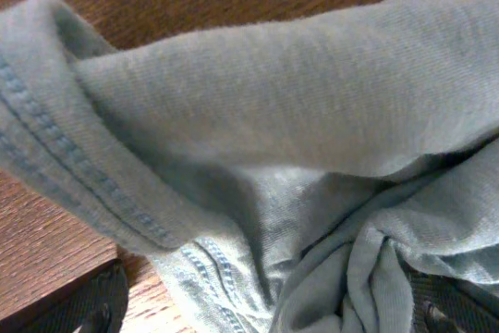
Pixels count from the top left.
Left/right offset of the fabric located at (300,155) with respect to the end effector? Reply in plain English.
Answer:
Approximately 0.8 centimeters to the right.
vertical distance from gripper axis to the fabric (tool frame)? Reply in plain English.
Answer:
That's 4.2 centimeters up, gripper frame.
